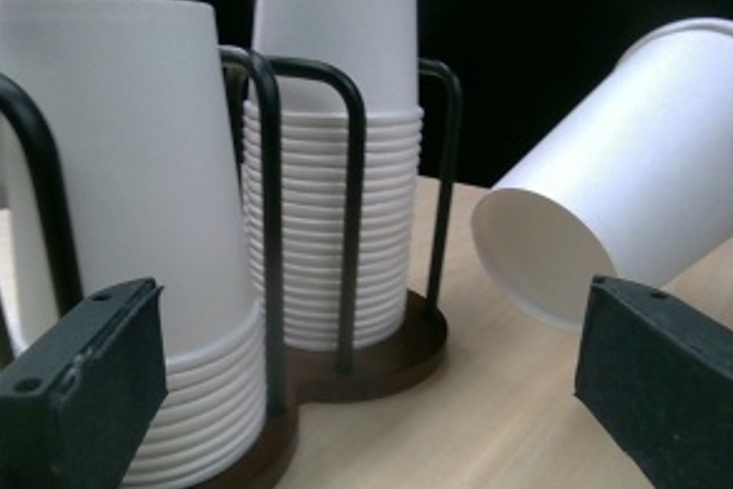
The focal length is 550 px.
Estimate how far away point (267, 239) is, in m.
0.171
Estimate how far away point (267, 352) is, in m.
0.185
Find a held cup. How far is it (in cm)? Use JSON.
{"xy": [638, 174], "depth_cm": 14.9}
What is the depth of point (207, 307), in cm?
15.1
